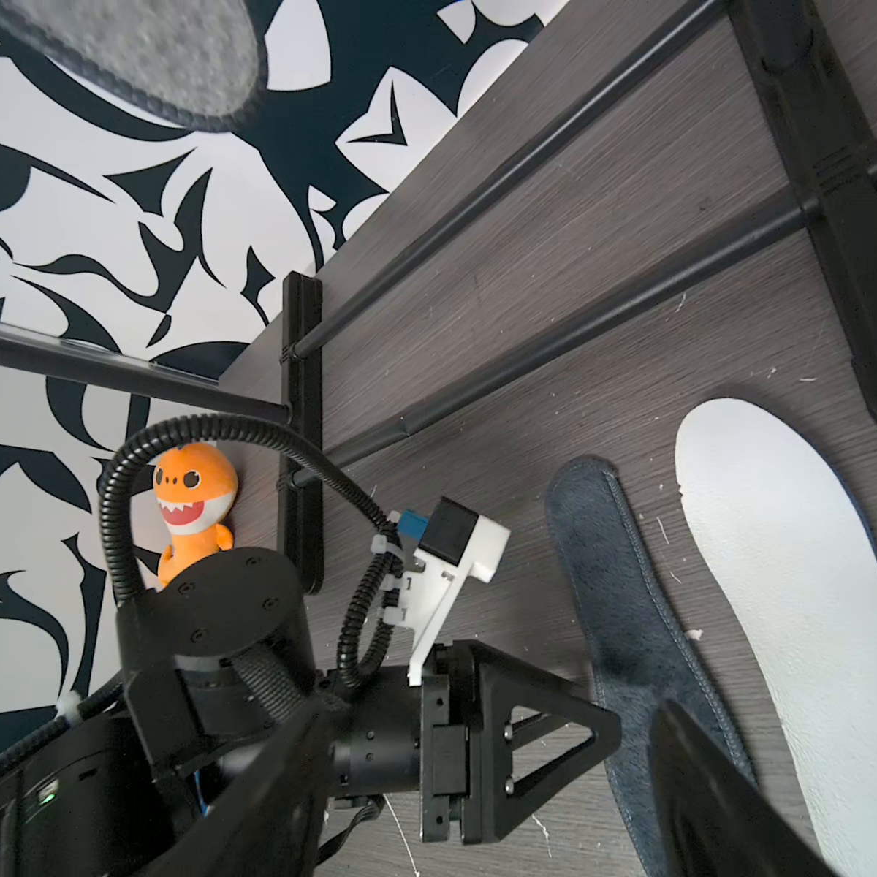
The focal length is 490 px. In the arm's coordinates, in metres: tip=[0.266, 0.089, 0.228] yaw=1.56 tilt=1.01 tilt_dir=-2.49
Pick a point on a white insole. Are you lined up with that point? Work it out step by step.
White insole: pixel (769, 509)
Spot straight below the gripper: (796, 644)
Error right in the picture ≈ -0.004 m
Error up in the picture ≈ 0.061 m
Picture right, in the arm's axes = (cos(yaw), sin(yaw)) = (cos(1.56), sin(1.56)) = (0.011, 1.000)
Picture up, in the arm's axes = (-sin(yaw), cos(yaw)) = (-1.000, 0.011)
Move = error right × picture right + error up × picture up = -0.004 × (0.011, 1.000) + 0.061 × (-1.000, 0.011) = (-0.061, -0.003) m
New position = tip + move = (0.266, 0.089) + (-0.061, -0.003) = (0.205, 0.086) m
Length of the move = √((-0.061)² + (-0.003)²) = 0.061 m
Lined up (within 0.02 m)? 0.061 ≥ 0.02, so no
